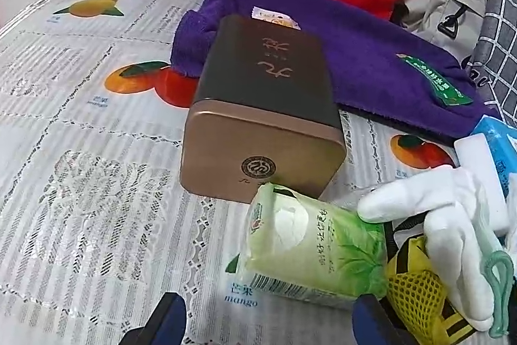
Operator: With columns numbered from the left edge, is the column shift that would bring the purple towel at (405, 101) to the centre negative or positive?
Robot: Negative.
Operator: If I poke the purple towel at (405, 101) on its left side, will it slide toward the centre of the photo?
Robot: No.
